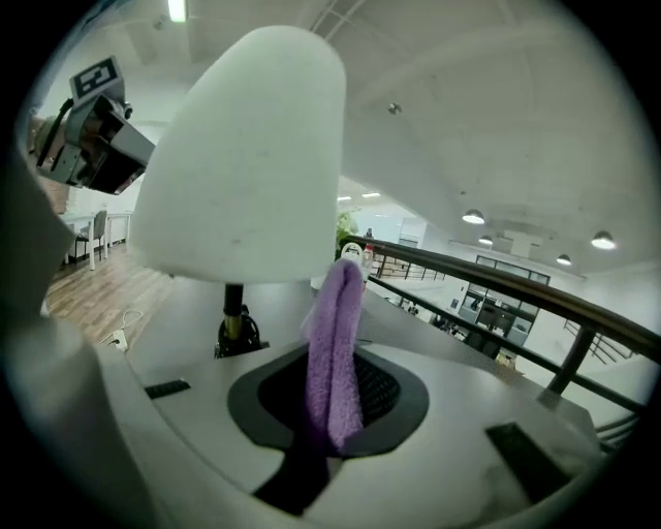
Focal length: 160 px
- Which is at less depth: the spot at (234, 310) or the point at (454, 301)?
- The spot at (234, 310).
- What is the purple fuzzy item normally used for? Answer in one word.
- Cleaning
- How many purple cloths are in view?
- There is one purple cloth.
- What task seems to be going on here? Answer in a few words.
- Handling a purple cloth
